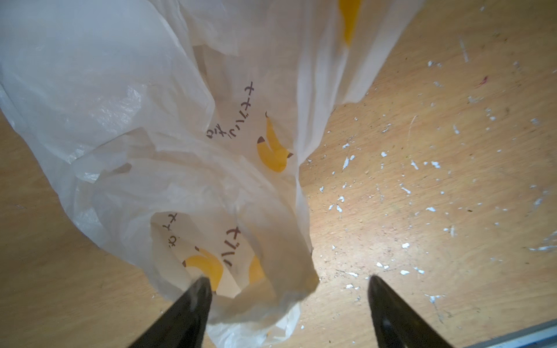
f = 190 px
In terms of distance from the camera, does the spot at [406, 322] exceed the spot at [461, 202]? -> No.
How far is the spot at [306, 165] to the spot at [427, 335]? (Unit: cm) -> About 18.2 cm.
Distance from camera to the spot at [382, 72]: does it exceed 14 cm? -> Yes.
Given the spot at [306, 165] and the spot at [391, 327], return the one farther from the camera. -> The spot at [306, 165].
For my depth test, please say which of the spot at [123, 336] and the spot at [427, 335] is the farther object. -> The spot at [123, 336].
